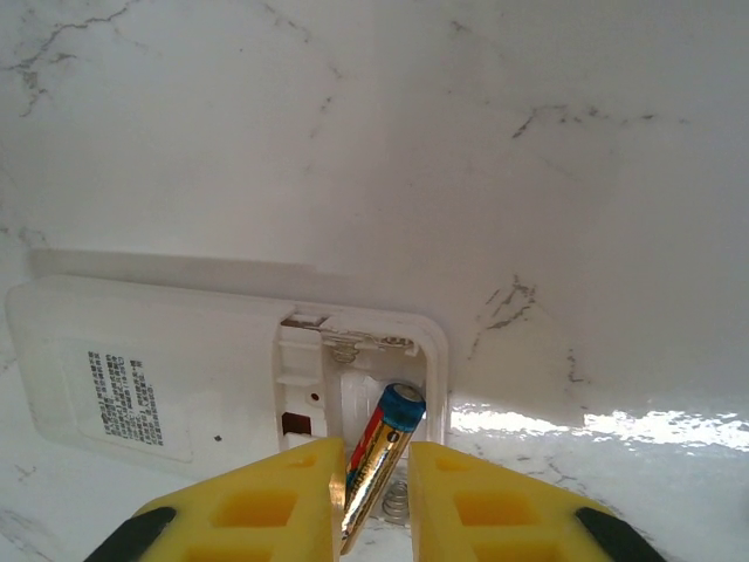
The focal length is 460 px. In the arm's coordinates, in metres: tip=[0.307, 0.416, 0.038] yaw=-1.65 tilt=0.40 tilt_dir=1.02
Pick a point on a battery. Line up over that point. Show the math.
Battery: pixel (402, 406)
Going straight down, the gripper lands at: (398, 428)
Gap right in the image ~ 0.001 m
Gap up in the image ~ 0.005 m
Image right, in the arm's axes = (cos(yaw), sin(yaw)) = (cos(-1.65), sin(-1.65)) = (-0.079, -0.997)
Image up, in the arm's axes = (-sin(yaw), cos(yaw)) = (0.997, -0.079)
Move = gap right * image right + gap up * image up = 0.001 * (-0.079, -0.997) + 0.005 * (0.997, -0.079) = (0.005, -0.001) m
Target = tip + move = (0.307, 0.416) + (0.005, -0.001) = (0.312, 0.415) m
Length of the move = sqrt(0.005**2 + (-0.001)**2) = 0.005 m
Lined up to begin with (within 0.02 m)? 0.005 < 0.02, so yes
